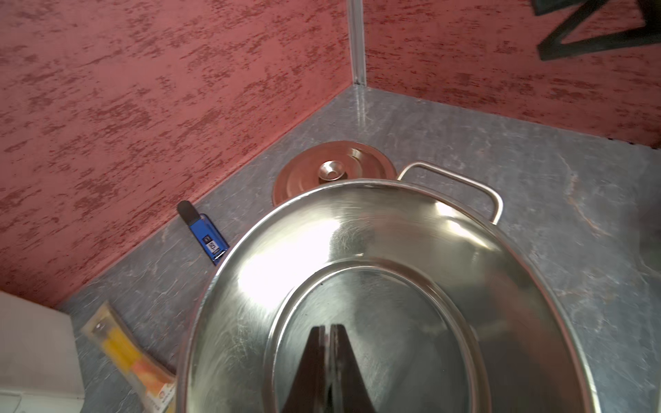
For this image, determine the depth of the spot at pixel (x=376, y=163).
around 50.8 cm
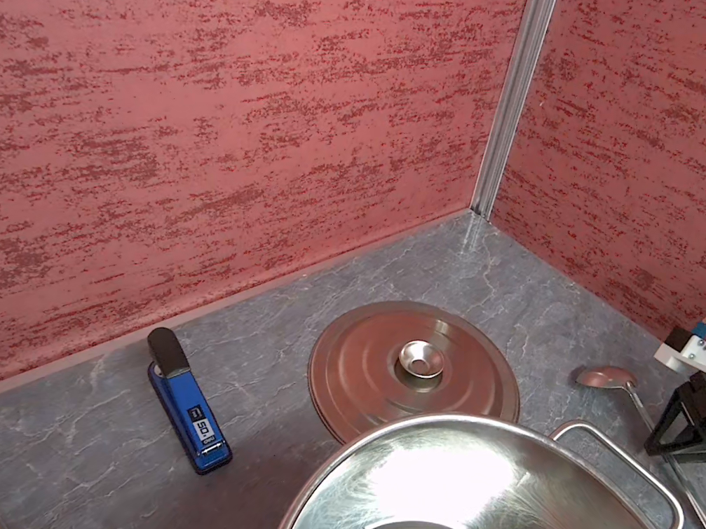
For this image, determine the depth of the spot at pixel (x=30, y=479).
around 44.7 cm
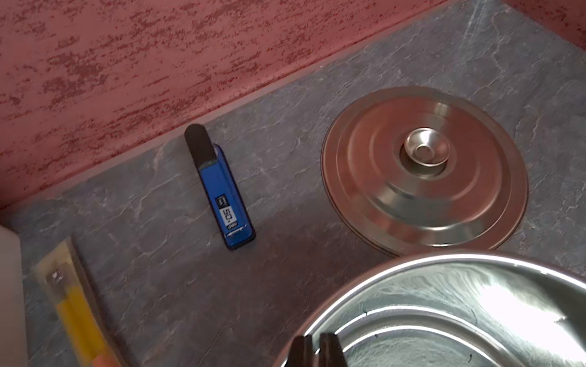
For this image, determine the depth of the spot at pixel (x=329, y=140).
around 43.6 cm
